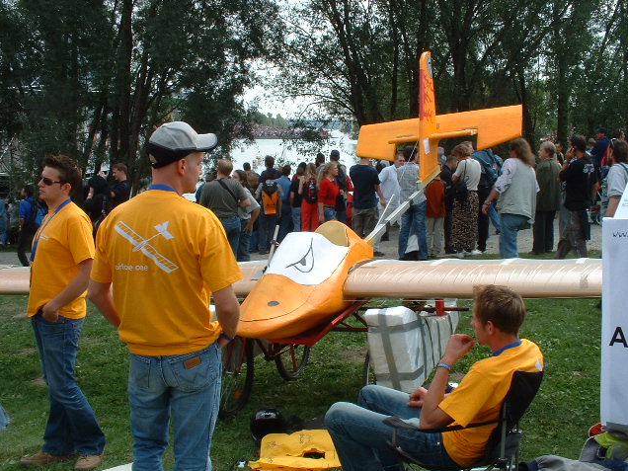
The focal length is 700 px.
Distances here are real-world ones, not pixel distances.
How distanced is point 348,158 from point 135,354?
62.8 feet

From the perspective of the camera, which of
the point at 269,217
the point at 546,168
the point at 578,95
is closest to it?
the point at 546,168

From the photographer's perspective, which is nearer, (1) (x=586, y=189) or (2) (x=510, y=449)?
(2) (x=510, y=449)

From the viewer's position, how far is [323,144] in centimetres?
2110

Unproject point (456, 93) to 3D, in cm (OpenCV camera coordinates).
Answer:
(404, -402, 1988)

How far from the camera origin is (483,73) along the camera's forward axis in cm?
2083

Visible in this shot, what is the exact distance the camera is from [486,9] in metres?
19.0

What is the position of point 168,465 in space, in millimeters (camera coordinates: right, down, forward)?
(-936, 1478, 4515)

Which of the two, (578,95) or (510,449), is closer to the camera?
(510,449)

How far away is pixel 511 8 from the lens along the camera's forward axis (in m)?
18.7

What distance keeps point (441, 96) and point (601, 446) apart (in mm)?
19317

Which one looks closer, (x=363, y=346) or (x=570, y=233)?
(x=363, y=346)

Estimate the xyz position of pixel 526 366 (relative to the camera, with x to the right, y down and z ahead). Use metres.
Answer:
(0.93, 0.57, 3.07)

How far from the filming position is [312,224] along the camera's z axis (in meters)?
13.2

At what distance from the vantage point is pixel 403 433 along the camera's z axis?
327 cm

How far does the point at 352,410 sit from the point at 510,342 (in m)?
0.84

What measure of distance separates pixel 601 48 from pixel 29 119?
20.0m

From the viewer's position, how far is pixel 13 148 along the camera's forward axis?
2010 centimetres

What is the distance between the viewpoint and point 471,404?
119 inches

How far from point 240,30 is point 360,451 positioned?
52.2ft

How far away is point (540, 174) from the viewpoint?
444 inches

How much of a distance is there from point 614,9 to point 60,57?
2095 cm

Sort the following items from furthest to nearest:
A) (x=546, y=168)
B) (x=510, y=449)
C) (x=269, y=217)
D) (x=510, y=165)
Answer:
(x=269, y=217)
(x=546, y=168)
(x=510, y=165)
(x=510, y=449)
